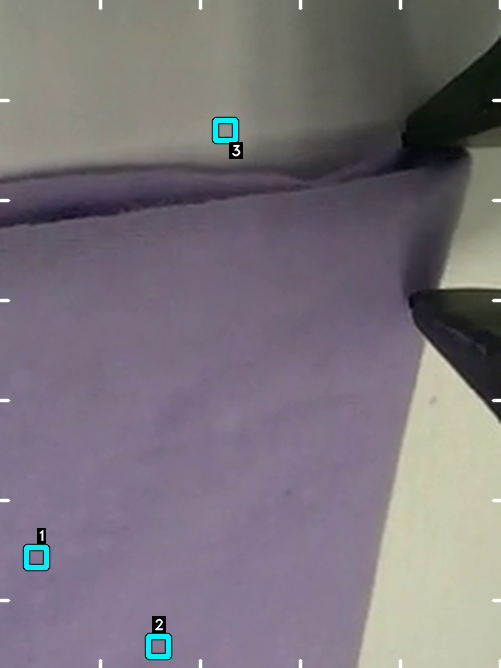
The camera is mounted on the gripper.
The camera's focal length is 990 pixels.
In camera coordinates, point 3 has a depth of 131 mm.
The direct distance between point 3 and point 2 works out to 108 mm.
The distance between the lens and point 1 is 169 mm.
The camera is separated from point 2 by 196 mm.
